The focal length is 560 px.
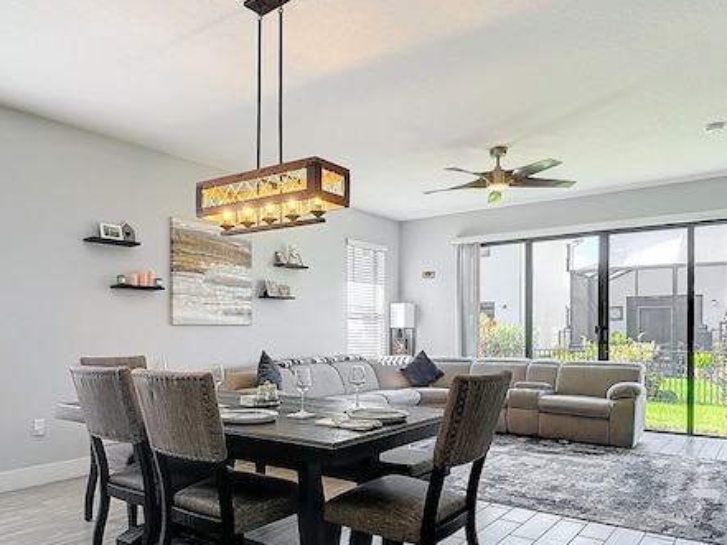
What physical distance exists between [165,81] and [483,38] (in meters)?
2.07

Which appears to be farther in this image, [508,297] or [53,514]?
[508,297]

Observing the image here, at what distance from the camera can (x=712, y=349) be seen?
21.1 ft

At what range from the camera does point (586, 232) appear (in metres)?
7.20

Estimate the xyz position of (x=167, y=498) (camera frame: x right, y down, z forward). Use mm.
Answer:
(-846, 975, 2324)

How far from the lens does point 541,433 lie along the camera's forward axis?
6094 mm

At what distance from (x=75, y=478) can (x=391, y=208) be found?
5.13 metres

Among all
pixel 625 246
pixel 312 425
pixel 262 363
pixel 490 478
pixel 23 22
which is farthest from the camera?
pixel 625 246

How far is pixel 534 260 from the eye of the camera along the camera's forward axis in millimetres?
7669

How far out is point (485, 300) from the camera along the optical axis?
8.03 metres

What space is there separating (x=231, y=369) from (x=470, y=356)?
12.0 ft

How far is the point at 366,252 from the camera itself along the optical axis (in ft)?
26.5

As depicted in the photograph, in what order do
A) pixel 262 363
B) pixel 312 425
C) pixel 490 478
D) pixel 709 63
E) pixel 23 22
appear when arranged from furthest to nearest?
pixel 262 363 > pixel 490 478 > pixel 709 63 > pixel 23 22 > pixel 312 425

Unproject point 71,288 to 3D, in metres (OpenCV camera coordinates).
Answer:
(-2.39, 0.14, 4.50)

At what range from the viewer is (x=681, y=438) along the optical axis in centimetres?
619

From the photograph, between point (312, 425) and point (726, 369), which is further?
point (726, 369)

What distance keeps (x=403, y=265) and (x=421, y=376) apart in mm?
2135

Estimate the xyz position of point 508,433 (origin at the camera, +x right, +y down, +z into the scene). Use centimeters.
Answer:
(164, 184, 632)

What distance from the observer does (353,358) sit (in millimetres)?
7308

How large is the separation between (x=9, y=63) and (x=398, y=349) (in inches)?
234

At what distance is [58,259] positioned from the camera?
175 inches

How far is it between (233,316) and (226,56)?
2.99 m

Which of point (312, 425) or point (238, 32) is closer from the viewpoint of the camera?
point (312, 425)
